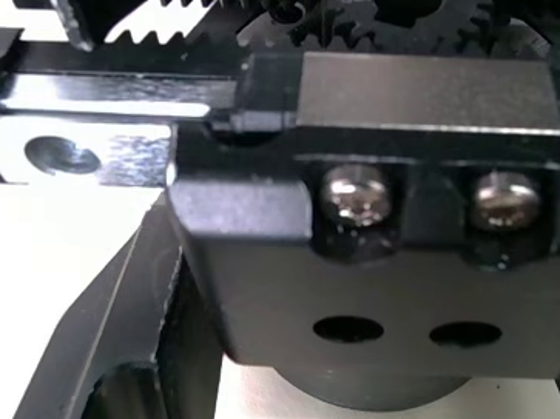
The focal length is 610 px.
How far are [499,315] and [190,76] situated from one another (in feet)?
0.11

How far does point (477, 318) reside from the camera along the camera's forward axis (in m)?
0.05

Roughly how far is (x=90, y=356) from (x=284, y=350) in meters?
0.02

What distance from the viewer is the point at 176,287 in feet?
0.22

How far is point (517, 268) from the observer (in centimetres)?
4.9

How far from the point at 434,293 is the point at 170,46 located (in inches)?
1.30

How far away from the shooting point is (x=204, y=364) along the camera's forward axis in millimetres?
73

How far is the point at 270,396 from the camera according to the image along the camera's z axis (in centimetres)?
10.0

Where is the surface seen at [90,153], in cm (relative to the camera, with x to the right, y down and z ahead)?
(-1.8, -0.5, 6.0)

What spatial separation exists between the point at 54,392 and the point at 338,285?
1.11 inches

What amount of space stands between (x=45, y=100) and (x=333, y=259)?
0.03 meters

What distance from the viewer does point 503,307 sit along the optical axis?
0.170 feet

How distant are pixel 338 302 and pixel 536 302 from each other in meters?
0.02

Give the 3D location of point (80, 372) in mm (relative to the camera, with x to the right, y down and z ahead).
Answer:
(-18, 15, 59)

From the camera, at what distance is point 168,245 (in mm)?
70

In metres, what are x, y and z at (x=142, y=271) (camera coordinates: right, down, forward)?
(-0.015, 0.007, 0.068)

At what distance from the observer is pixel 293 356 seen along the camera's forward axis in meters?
0.06

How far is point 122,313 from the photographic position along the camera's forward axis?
0.06 m
